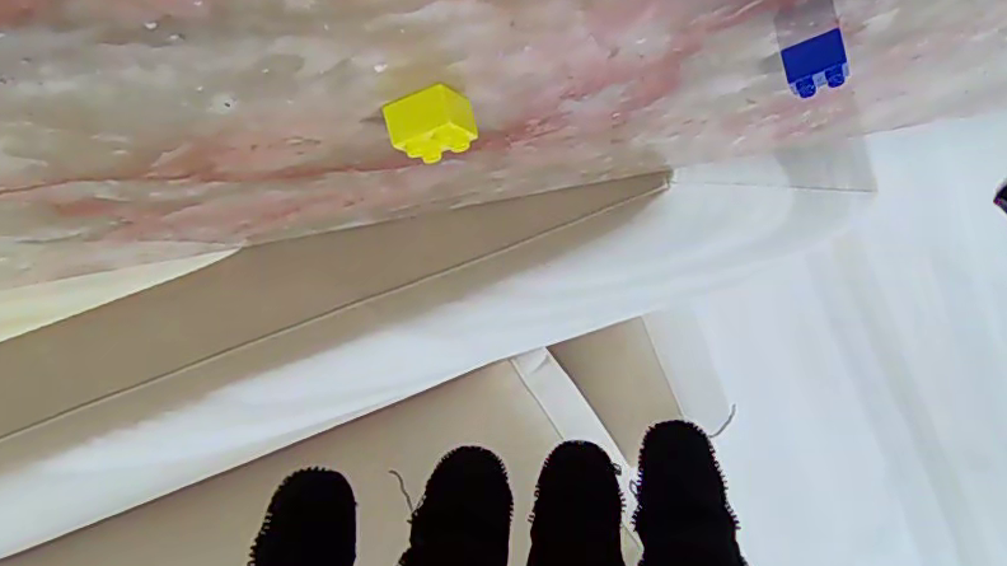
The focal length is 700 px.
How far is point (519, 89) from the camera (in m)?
0.34
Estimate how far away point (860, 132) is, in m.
0.66
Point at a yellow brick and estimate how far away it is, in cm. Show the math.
Location: (430, 117)
Endpoints: (391, 142), (471, 108)
Apparent size = √((471 − 391)² + (142 − 108)²) = 87 px
Real size ≈ 4.1 cm
Distance = focal length × real size / apparent size = 700 × 4.1 / 87 = 33.0 cm
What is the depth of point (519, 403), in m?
0.57
